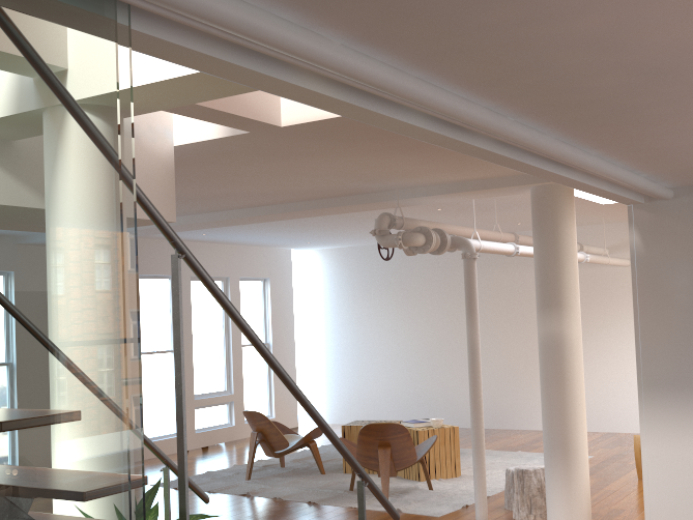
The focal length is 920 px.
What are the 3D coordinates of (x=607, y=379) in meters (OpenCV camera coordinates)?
(3.51, 1.61, 12.35)

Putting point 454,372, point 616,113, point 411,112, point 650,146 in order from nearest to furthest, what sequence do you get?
point 411,112 < point 616,113 < point 650,146 < point 454,372

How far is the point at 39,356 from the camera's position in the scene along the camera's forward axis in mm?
1494

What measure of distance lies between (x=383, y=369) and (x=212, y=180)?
799 cm

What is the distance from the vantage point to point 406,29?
2.15 m

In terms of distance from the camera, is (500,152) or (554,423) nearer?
(500,152)

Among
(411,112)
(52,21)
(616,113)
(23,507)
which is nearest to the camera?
(23,507)

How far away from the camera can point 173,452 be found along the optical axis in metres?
11.9

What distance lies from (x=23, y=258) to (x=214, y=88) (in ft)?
6.99

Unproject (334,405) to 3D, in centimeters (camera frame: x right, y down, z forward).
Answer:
(-20, 232, 1458)

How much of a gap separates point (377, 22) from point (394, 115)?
0.67m

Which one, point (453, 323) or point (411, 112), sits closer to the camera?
point (411, 112)

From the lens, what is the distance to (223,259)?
13093 mm

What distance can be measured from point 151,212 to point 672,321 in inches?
155

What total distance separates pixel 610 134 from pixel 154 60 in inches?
68.9

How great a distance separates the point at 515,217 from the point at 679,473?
6.06 metres

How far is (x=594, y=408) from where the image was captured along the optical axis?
12431mm

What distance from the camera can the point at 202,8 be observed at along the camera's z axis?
1769 mm

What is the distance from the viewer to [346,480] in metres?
9.43

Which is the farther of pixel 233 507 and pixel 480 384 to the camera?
pixel 233 507

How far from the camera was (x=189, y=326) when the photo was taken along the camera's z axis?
12.4 metres

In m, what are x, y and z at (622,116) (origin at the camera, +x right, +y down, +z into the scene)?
(0.97, -0.50, 3.24)

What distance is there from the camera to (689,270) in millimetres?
5195
